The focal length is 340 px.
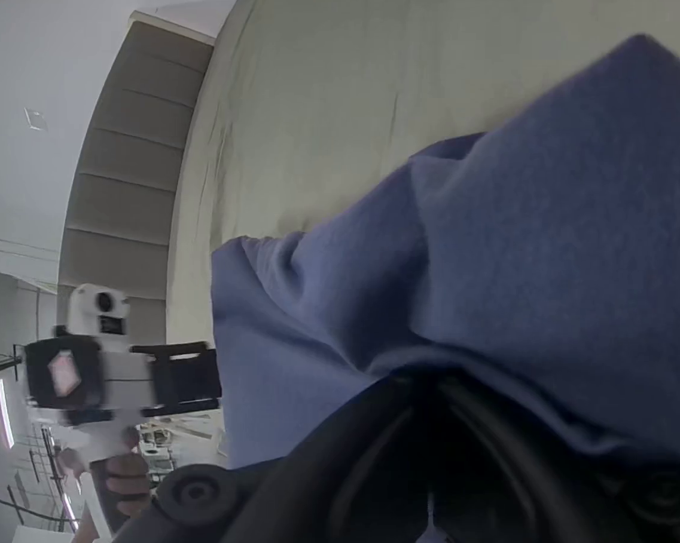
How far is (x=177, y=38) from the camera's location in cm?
103.0

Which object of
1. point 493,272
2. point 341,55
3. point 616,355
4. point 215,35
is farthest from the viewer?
point 215,35

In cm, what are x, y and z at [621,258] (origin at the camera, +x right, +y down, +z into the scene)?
(6.0, 0.0, 5.6)

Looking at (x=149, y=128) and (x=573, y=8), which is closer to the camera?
(x=573, y=8)

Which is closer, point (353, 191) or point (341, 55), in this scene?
point (353, 191)

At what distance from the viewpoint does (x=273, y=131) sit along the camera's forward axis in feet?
0.909

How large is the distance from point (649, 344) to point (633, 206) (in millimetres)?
32

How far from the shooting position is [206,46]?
43.12 inches

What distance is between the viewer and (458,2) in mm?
115

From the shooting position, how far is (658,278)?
49mm

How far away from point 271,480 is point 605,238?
8.7 centimetres

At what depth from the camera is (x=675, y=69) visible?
0.141ft

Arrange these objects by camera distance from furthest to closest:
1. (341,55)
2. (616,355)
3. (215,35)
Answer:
1. (215,35)
2. (341,55)
3. (616,355)

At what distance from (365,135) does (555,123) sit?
0.362 ft

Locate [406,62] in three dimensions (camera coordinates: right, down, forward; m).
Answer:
(0.028, -0.102, 0.142)

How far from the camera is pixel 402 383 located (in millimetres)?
88

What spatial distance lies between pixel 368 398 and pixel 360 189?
10.8cm

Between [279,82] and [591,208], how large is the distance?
30.1 centimetres

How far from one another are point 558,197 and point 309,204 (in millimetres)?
159

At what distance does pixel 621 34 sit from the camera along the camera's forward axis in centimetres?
6.0

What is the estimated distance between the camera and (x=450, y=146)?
110mm

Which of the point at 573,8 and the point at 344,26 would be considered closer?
the point at 573,8

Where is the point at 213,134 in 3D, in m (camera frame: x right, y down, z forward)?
(-0.224, -0.219, 0.529)
